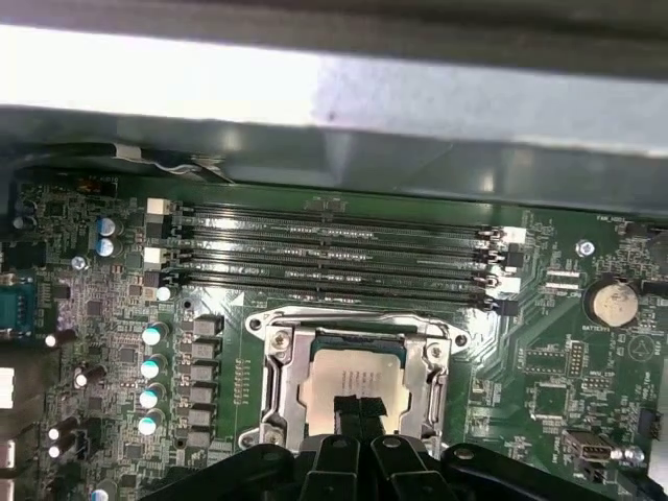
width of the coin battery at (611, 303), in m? I'd say 0.022 m.
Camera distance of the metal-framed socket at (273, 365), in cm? About 18.8 cm.
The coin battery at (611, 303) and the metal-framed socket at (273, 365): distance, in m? Approximately 0.156 m.
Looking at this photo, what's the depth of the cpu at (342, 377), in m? Depth: 0.185 m.
